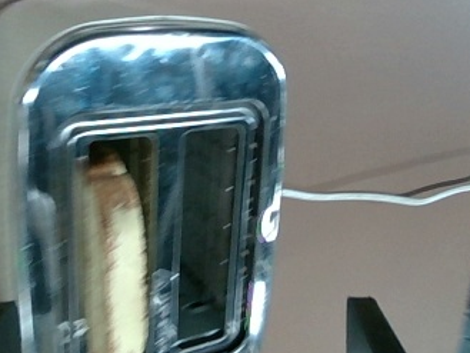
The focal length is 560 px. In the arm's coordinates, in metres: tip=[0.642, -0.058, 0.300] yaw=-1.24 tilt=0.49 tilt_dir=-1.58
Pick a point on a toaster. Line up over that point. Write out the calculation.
Toaster: at (146, 235)
Spot straight below the gripper: (81, 171)
Gap right in the picture: about 0.032 m
Gap up in the picture: about -0.044 m
Picture right, in the arm's axes = (cos(yaw), sin(yaw)) = (cos(-1.24), sin(-1.24)) = (0.325, -0.946)
Picture up, in the arm's axes = (-sin(yaw), cos(yaw)) = (0.946, 0.325)
Move = gap right * picture right + gap up * picture up = 0.032 * (0.325, -0.946) + (-0.044) * (0.946, 0.325) = (-0.031, -0.045) m
Target = tip + move = (0.642, -0.058) + (-0.031, -0.045) = (0.611, -0.103) m
Length of the move = sqrt((-0.031)^2 + (-0.045)^2) = 0.055 m
Lined up before moving (within 0.02 m)? 0.055 >= 0.02, so no
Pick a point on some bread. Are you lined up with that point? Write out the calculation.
Bread: at (113, 263)
Spot straight below the gripper: (81, 171)
Gap right in the picture: about 0.010 m
Gap up in the picture: about -0.049 m
Picture right, in the arm's axes = (cos(yaw), sin(yaw)) = (cos(-1.24), sin(-1.24)) = (0.325, -0.946)
Picture up, in the arm's axes = (-sin(yaw), cos(yaw)) = (0.946, 0.325)
Move = gap right * picture right + gap up * picture up = 0.010 * (0.325, -0.946) + (-0.049) * (0.946, 0.325) = (-0.043, -0.025) m
Target = tip + move = (0.642, -0.058) + (-0.043, -0.025) = (0.599, -0.083) m
Length of the move = sqrt((-0.043)^2 + (-0.025)^2) = 0.050 m
Lined up (within 0.02 m)? 0.050 >= 0.02, so no
